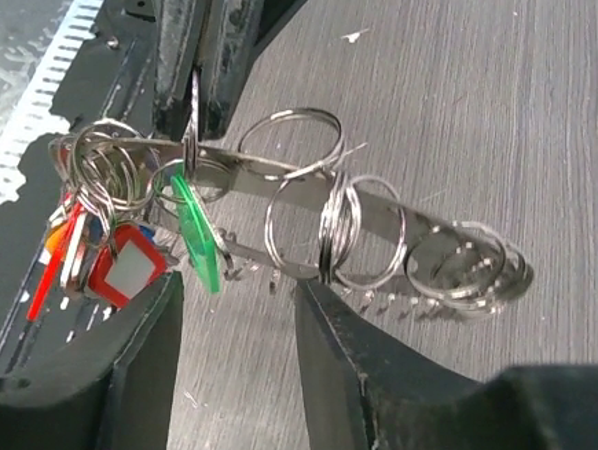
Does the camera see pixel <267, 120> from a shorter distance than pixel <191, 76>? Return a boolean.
false
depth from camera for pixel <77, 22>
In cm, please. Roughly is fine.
42
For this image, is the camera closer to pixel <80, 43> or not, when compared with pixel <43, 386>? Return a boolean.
false
